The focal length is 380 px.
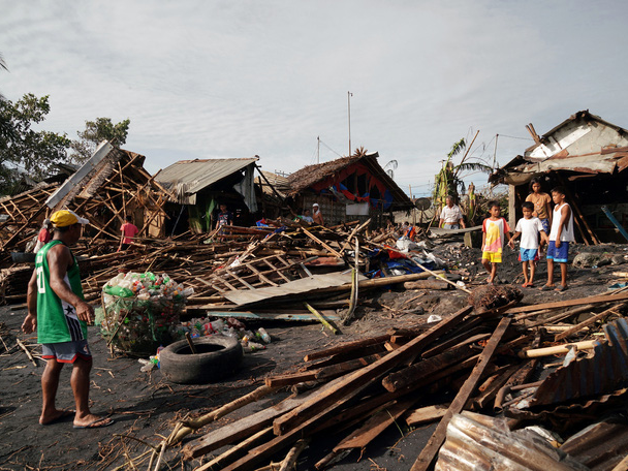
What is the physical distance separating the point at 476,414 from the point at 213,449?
1.81 m

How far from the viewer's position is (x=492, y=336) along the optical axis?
3966 mm

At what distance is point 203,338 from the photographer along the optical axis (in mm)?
5271

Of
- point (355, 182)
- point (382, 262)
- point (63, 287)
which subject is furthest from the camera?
point (355, 182)

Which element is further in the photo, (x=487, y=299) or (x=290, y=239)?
(x=290, y=239)

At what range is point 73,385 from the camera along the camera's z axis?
11.6 ft

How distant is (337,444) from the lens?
297 centimetres

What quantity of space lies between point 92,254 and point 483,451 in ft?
36.8

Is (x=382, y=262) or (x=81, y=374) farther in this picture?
(x=382, y=262)

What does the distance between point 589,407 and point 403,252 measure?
6.99 metres

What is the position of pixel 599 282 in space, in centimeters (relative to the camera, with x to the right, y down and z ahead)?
(518, 85, 672)

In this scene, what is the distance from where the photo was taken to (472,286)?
789 cm

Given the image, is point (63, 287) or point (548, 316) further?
point (548, 316)

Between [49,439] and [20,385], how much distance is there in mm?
1768

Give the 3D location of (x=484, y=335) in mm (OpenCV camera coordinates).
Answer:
(1861, 1082, 4085)

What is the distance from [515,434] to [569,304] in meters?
3.23

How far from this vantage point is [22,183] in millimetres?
18633

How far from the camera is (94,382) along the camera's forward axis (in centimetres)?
469

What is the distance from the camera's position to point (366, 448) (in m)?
2.95

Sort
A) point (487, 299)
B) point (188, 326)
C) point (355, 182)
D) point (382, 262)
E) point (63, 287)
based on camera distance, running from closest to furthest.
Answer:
point (63, 287), point (487, 299), point (188, 326), point (382, 262), point (355, 182)

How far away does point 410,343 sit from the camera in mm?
3584

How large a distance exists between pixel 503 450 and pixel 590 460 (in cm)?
56

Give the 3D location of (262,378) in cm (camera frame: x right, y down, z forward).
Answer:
(-60, 170, 459)
